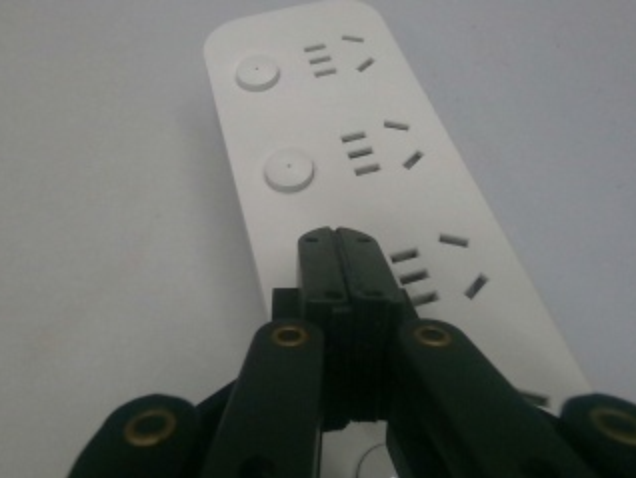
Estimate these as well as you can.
**Question:** If you slide a card upward over the picture from the bottom, which of the white power strip or the round button located at (x=259, y=73) disappears later?
**Answer:** The round button.

**Question:** If you cropped rows off the top of the photo one at a time, which of the white power strip or the round button located at (x=259, y=73) would disappear first?
**Answer:** The round button.

